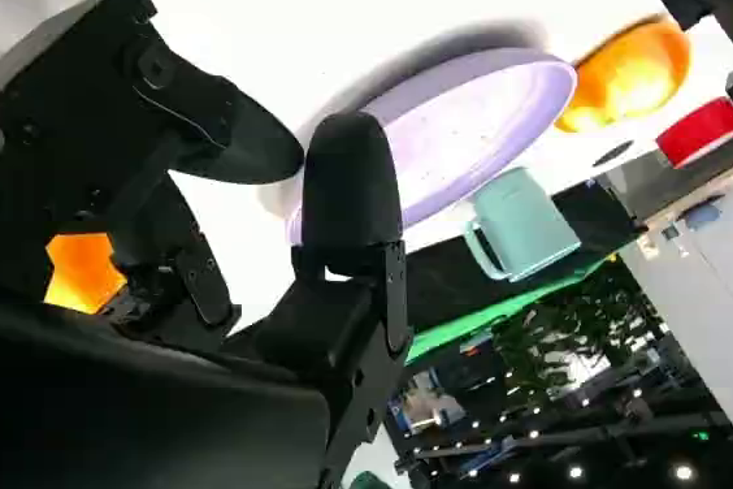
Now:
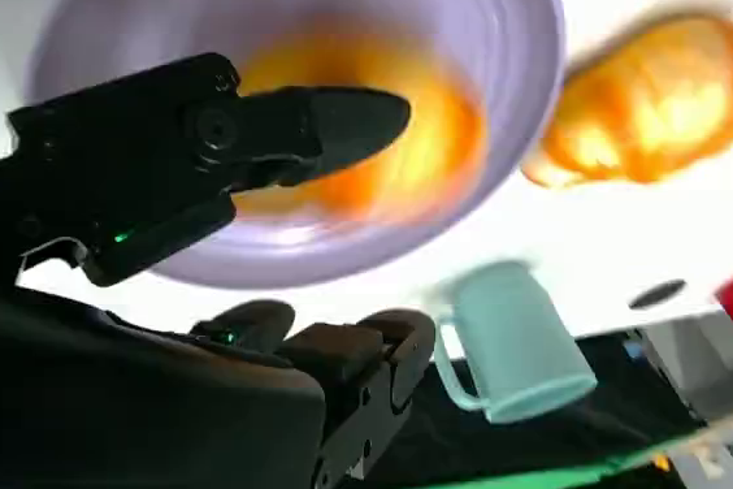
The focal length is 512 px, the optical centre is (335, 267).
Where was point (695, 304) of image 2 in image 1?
[640, 150]
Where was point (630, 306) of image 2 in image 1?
[594, 164]
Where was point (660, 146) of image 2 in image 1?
[627, 114]
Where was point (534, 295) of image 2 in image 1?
[534, 192]
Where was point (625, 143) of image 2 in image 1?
[605, 116]
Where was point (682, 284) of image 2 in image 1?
[631, 142]
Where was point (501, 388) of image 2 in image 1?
[520, 264]
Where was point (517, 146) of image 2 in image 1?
[538, 129]
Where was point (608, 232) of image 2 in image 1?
[582, 133]
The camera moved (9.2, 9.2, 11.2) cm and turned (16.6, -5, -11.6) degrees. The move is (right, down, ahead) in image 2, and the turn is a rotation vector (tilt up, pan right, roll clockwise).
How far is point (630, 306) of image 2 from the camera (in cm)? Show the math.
Same point in image 1: (594, 164)
Lens distortion: small
With the camera's turn undone = (594, 164) rotated by (-16.6, 5, 11.6) degrees = (654, 373)
Parallax in y = 373 - 306 = 67 px
Pixels from centre = 373 - 267 = 106 px
Depth = (focal length × move down - pixels from centre × move ahead) / parallax = (512 × 9.2 - 106 × 11.2) / 67 = (4710.4 - 1187.2) / 67 = 3523.2 / 67 = 52.6 cm
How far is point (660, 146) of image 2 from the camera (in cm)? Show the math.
Same point in image 1: (627, 114)
Lens distortion: small
With the camera's turn undone = (627, 114) rotated by (-16.6, 5, 11.6) degrees = (691, 329)
Parallax in y = 329 - 146 = 183 px
Pixels from centre = 329 - 267 = 62 px
Depth = (focal length × move down - pixels from centre × move ahead) / parallax = (512 × 9.2 - 62 × 11.2) / 183 = (4710.4 - 694.4) / 183 = 4016 / 183 = 21.9 cm
